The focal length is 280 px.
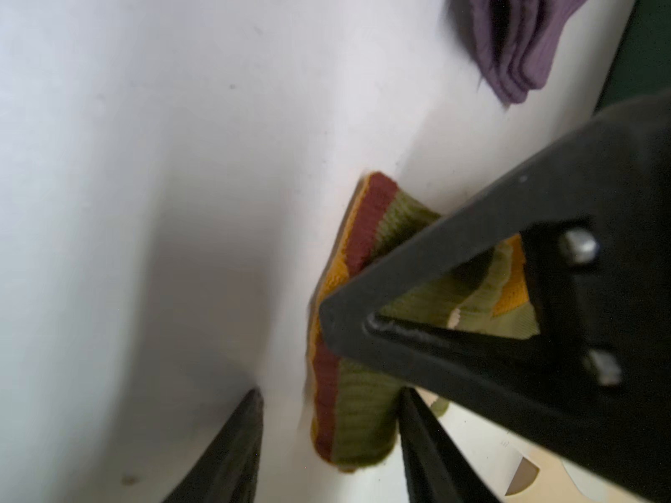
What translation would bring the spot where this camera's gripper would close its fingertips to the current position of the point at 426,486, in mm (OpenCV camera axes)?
(29, 15, -13)

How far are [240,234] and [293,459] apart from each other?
0.320ft

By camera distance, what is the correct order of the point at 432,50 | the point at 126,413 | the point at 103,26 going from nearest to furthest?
the point at 103,26
the point at 126,413
the point at 432,50

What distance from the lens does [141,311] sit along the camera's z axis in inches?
2.61

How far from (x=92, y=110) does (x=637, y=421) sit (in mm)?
108

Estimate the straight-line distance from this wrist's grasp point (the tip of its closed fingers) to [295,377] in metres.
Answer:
0.016

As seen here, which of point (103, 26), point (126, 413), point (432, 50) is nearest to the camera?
point (103, 26)

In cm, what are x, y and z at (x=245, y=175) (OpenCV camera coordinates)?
(-2.3, -1.8, 7.0)

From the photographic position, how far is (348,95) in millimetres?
79

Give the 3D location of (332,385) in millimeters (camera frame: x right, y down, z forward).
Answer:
(-1, 42, 95)

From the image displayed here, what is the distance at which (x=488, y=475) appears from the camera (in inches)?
15.90

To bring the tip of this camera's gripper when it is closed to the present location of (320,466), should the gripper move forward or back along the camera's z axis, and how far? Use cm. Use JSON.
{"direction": "forward", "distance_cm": 3.9}

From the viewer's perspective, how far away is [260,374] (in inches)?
3.72

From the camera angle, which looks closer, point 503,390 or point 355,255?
point 503,390

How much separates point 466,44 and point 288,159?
8.1 centimetres

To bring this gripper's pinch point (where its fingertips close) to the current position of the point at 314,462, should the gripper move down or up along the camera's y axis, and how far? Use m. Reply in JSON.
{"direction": "down", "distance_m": 0.042}

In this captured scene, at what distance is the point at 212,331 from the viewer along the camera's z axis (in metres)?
0.079

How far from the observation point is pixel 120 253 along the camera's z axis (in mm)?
60

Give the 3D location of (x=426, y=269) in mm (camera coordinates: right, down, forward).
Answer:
(21, 4, 67)

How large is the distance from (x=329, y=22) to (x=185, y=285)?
7.2cm

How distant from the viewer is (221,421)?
0.091m

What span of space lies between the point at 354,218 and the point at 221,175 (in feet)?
0.134

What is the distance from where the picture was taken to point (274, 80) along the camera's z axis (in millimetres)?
66

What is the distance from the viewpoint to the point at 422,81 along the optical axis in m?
0.095

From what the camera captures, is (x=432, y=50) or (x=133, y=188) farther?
(x=432, y=50)

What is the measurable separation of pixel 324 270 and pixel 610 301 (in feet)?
0.229

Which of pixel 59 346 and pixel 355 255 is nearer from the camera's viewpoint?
pixel 59 346
